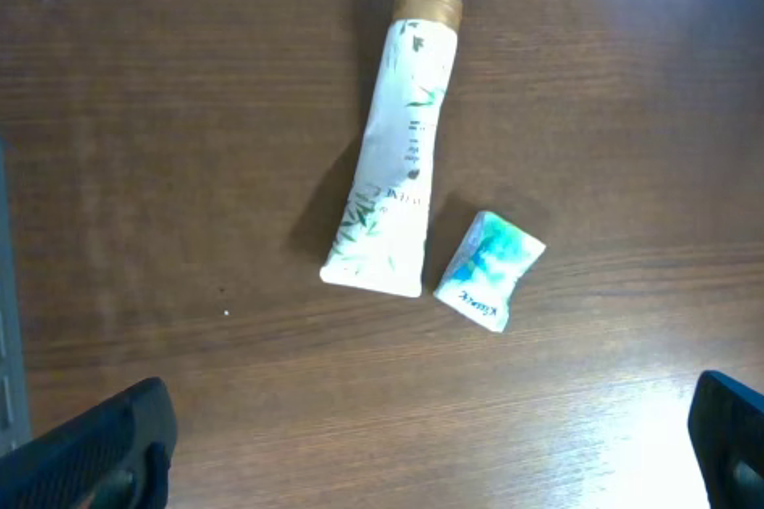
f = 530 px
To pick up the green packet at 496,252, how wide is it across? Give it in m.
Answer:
About 0.047 m.
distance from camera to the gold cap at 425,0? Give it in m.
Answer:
About 0.349 m.
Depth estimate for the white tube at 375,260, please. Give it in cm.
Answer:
About 35.4 cm.
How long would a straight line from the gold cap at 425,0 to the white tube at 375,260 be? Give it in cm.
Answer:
About 17.7 cm.
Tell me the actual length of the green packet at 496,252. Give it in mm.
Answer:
About 71 mm.
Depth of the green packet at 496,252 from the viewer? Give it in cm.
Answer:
About 36.5 cm.
